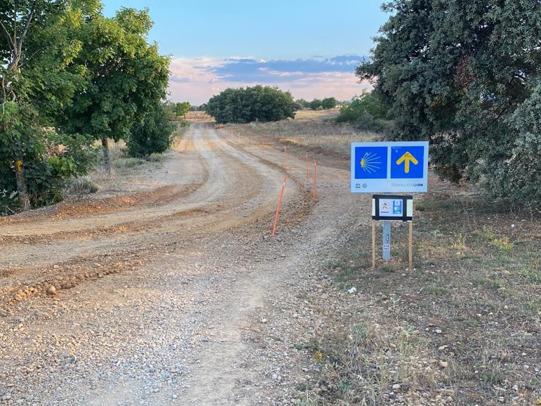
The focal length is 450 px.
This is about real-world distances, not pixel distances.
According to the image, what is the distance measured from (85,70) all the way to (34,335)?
9.34 meters

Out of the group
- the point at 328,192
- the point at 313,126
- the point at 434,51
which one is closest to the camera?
the point at 434,51

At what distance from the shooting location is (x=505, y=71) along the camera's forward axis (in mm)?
8568

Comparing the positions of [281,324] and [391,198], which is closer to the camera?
[281,324]

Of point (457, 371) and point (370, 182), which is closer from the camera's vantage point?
point (457, 371)

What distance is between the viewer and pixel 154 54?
1534 centimetres

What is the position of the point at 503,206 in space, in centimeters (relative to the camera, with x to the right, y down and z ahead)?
(522, 7, 1024)

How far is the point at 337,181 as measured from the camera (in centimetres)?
1705

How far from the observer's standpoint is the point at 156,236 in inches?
366

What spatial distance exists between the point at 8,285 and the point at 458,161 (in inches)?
354

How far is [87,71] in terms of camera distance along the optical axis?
12.6m

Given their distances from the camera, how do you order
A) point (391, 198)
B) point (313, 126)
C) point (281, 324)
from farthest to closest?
1. point (313, 126)
2. point (391, 198)
3. point (281, 324)

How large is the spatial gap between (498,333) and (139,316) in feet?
12.9

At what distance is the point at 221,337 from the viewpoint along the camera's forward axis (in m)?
4.87

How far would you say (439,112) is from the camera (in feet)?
32.7

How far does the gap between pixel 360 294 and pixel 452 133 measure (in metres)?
6.12

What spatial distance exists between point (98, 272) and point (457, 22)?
25.6 ft

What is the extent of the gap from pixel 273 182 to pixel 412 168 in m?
10.9

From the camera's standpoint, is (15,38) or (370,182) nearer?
(370,182)

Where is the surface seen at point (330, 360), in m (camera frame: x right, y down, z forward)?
(0.57, 1.50, 4.32)

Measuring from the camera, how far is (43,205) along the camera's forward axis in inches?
494

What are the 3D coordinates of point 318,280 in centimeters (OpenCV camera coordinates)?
(71, 114, 668)

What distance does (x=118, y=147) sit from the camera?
120ft
